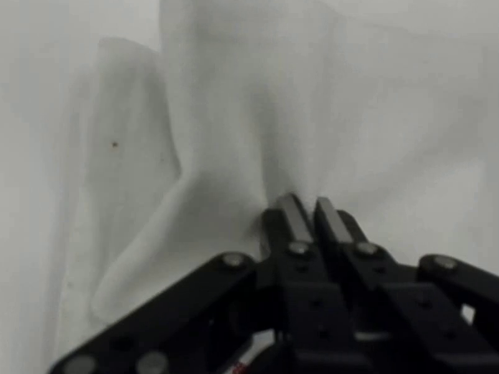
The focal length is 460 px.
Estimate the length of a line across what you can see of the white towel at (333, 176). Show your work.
Actual size ≈ 16.7 cm
Opposite edges: (84, 149), (486, 193)
Size in the image = √((486 − 84)² + (193 − 149)²) = 404 px
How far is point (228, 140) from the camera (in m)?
0.163
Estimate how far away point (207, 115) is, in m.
0.163
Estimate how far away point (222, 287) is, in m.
0.109
